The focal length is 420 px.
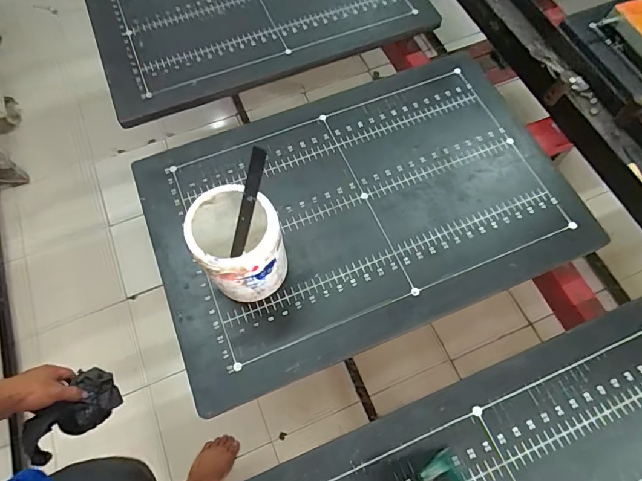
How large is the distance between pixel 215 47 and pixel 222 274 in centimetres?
49.1

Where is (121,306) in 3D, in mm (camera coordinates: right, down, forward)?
(-731, 241, 1520)

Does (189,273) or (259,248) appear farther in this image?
(189,273)

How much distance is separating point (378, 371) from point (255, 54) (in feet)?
3.257

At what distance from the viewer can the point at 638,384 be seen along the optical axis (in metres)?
0.510

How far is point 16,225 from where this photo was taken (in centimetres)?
168.1

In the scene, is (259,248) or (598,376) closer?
(259,248)

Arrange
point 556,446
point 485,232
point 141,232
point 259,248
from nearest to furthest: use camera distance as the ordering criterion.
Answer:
point 259,248 < point 556,446 < point 485,232 < point 141,232

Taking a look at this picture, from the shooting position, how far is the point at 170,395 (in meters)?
1.371

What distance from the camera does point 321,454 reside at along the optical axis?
48.3 cm

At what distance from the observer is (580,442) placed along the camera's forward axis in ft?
1.590

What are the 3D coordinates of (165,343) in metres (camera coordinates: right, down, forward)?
(-0.552, 0.367, 1.474)

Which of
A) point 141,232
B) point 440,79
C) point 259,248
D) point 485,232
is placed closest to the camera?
point 259,248

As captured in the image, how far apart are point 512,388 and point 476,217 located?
0.761ft

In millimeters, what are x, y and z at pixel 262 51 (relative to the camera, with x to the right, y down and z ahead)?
(-107, -351, 767)

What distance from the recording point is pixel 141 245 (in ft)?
5.618

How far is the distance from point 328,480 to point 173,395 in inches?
41.54

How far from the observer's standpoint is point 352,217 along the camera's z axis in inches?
23.99

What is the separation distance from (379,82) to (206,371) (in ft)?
1.745

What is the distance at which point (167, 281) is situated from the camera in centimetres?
57.3

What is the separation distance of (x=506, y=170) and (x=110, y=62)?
71.9cm

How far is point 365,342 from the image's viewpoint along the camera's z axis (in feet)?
1.754

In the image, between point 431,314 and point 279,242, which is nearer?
point 279,242
